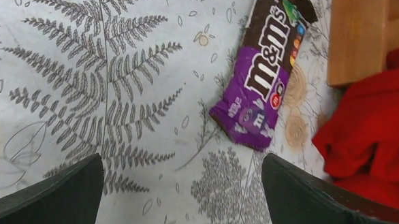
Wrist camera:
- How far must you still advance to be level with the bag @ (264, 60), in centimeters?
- 8.5 cm
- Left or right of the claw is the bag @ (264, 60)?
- Right
